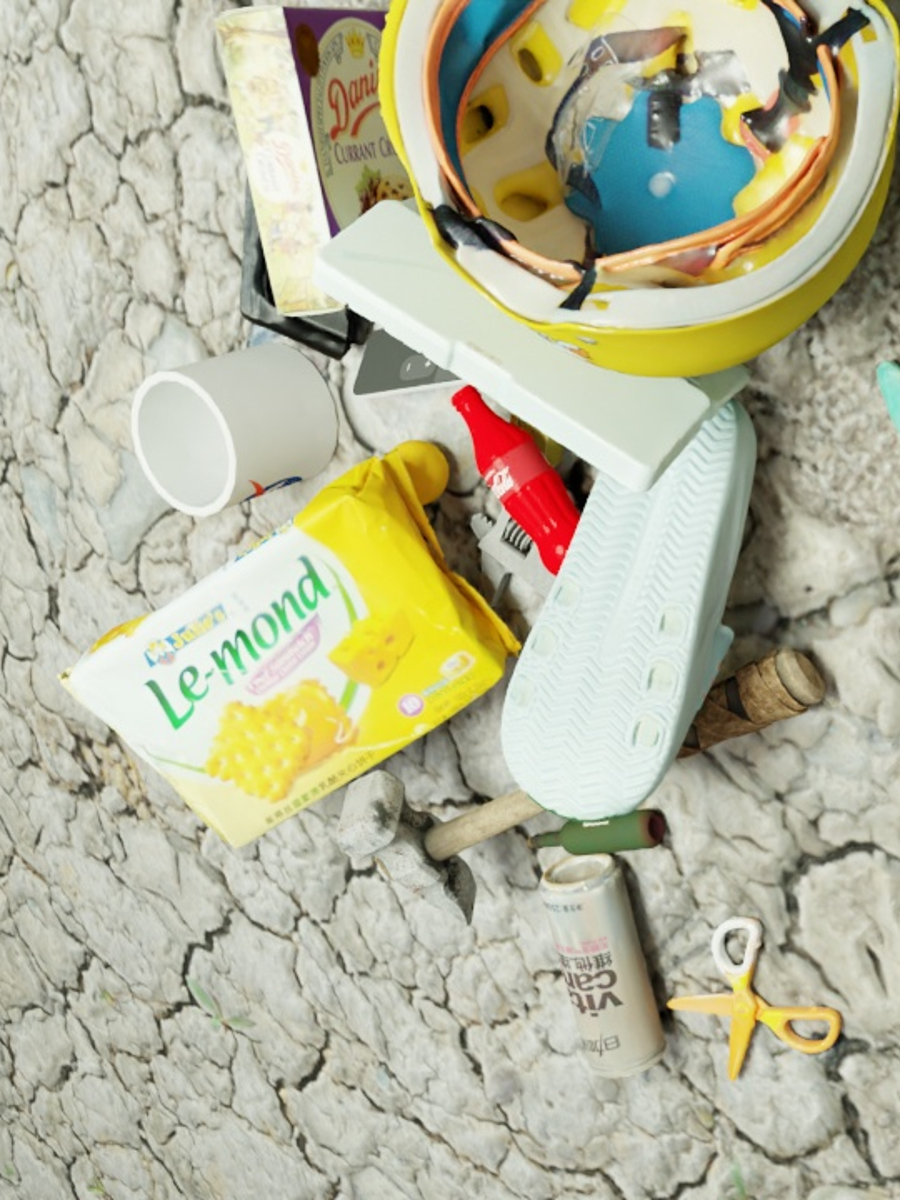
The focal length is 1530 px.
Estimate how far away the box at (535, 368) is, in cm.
76.2
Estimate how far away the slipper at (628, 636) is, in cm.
82.4
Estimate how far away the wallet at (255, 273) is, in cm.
92.6
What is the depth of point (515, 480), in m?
0.845
